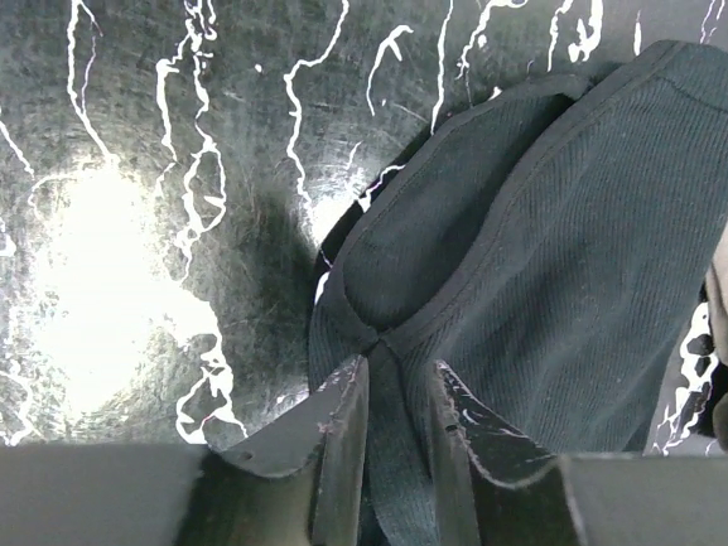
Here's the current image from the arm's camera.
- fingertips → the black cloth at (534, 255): 0.058 meters.
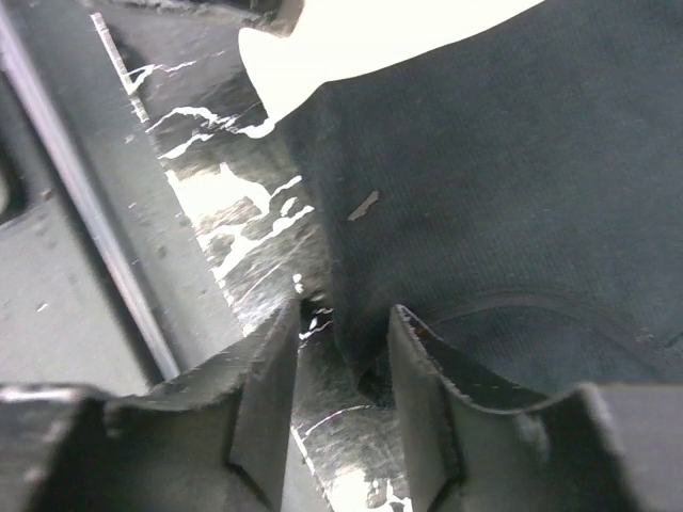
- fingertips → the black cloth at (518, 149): 0.086 meters.
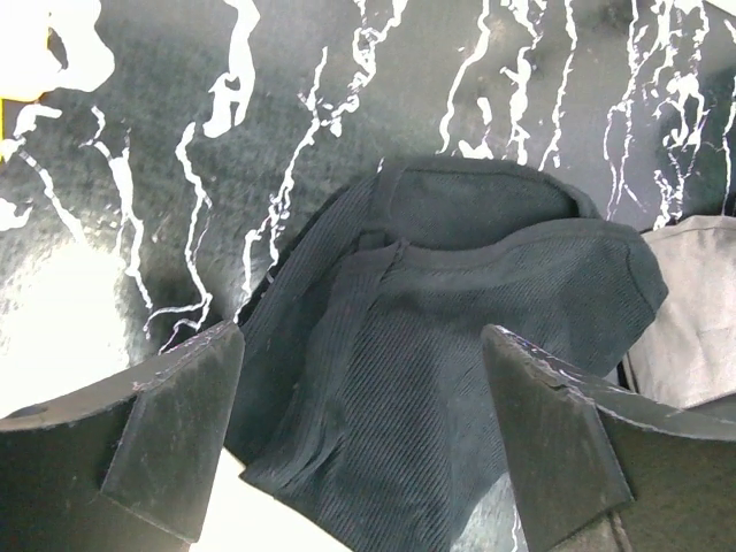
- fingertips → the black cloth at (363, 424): 0.043 meters.
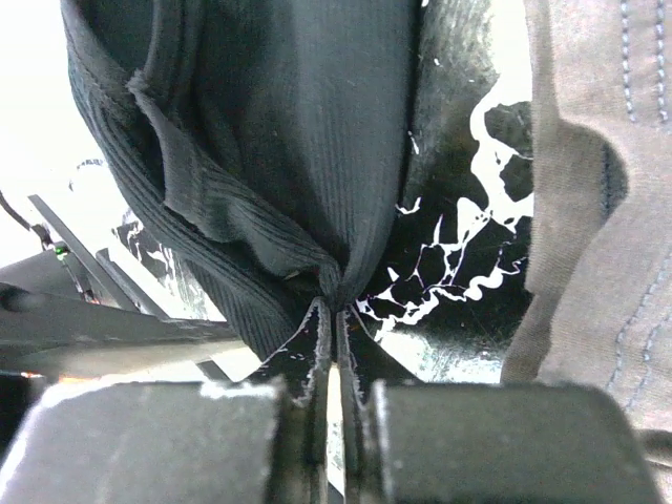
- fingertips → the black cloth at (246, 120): 0.071 meters.
